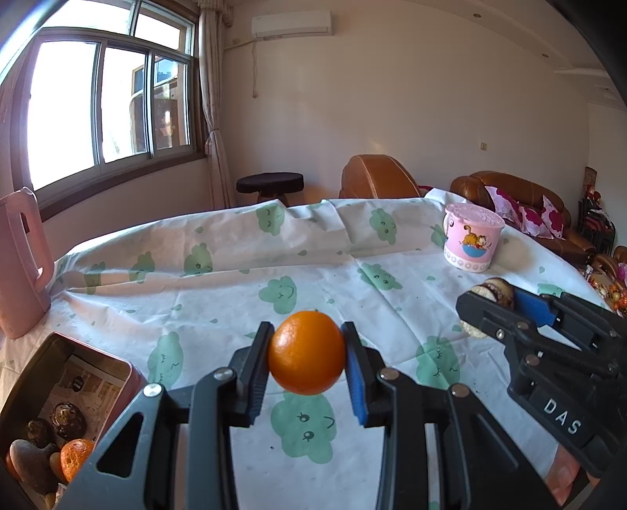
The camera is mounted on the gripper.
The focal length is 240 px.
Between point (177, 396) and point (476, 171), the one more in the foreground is point (177, 396).
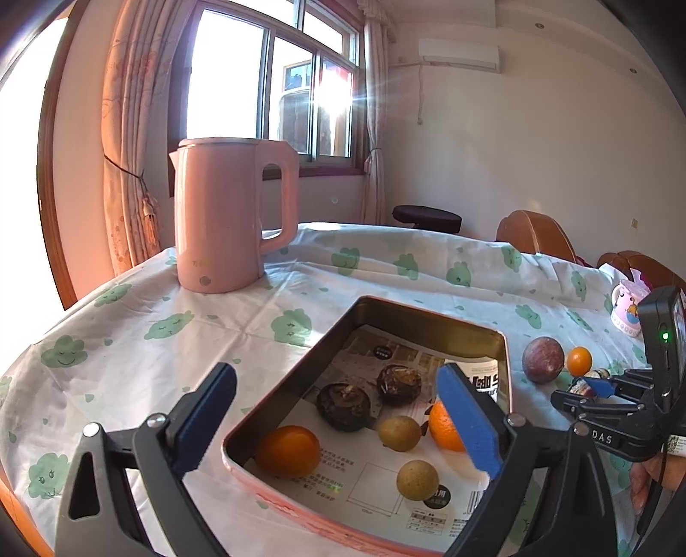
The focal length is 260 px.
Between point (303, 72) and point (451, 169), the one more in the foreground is point (303, 72).
